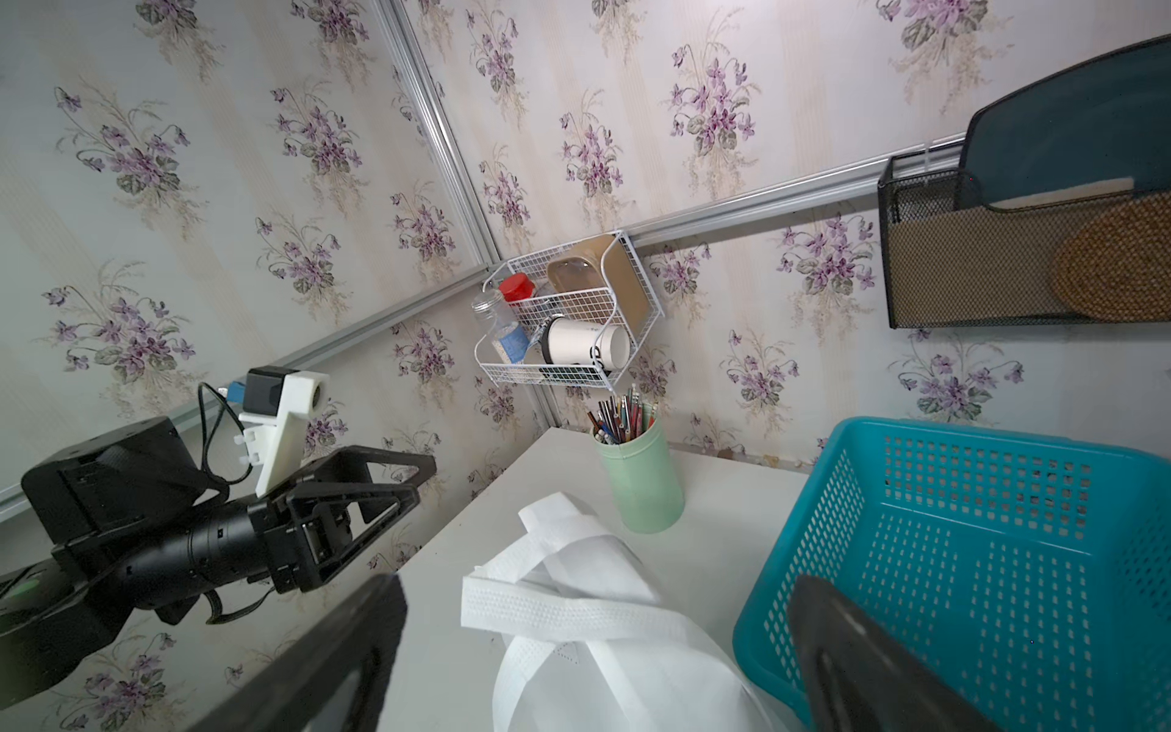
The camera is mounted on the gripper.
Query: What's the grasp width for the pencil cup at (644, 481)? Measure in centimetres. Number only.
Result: 9.6
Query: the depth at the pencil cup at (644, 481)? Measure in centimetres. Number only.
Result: 58.6
